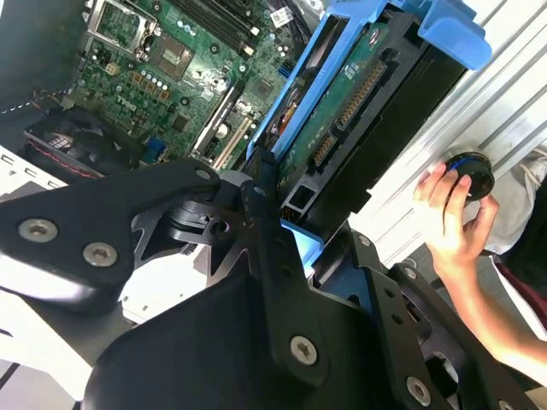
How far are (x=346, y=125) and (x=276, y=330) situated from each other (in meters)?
0.072

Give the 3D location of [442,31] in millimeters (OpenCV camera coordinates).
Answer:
(46, -46, 90)

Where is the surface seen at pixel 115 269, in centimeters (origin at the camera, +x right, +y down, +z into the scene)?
(-3.0, 1.3, 6.6)

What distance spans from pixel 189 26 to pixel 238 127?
126 millimetres

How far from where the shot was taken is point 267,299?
0.071m

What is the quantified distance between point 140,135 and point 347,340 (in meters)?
0.437

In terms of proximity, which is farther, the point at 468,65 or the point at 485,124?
the point at 485,124

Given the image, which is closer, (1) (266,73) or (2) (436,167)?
(1) (266,73)

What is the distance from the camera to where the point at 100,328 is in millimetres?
63

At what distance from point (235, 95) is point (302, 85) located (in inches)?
8.28

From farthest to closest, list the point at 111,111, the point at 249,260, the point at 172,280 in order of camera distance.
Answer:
1. the point at 172,280
2. the point at 111,111
3. the point at 249,260

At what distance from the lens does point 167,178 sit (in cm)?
9.8

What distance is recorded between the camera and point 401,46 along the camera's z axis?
0.321 ft

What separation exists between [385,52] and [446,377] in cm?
9.5

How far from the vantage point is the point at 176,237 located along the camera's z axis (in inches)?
4.12

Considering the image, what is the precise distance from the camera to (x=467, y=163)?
42.6 cm

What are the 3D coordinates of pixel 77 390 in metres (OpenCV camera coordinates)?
(-0.036, 0.034, 0.062)

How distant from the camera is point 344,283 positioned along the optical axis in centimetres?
11.1

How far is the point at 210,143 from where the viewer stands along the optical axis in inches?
17.37

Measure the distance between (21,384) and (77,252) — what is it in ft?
4.895

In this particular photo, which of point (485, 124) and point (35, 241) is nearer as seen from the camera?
point (35, 241)

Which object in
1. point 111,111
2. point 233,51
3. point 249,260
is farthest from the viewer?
point 111,111

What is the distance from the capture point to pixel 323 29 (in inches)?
6.42
